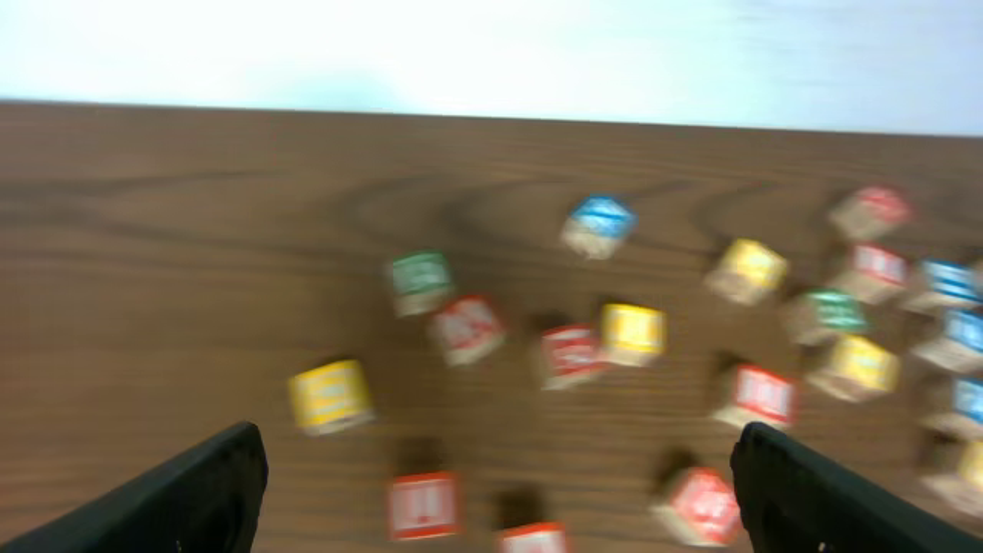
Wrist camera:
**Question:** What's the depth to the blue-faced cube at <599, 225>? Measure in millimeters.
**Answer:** 356 mm

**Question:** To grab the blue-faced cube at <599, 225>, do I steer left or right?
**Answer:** Right

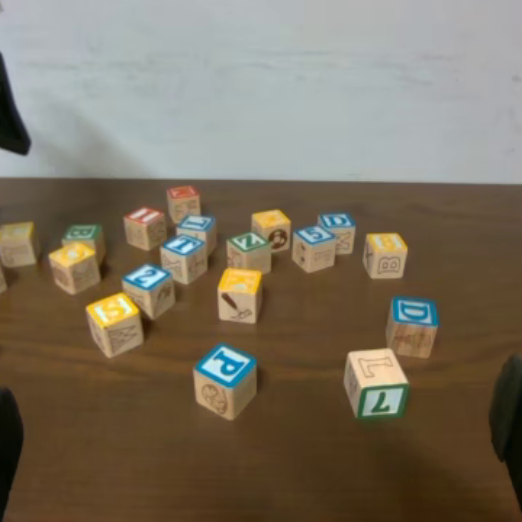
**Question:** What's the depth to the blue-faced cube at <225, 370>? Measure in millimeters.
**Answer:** 288 mm

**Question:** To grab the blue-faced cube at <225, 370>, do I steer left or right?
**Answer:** Left

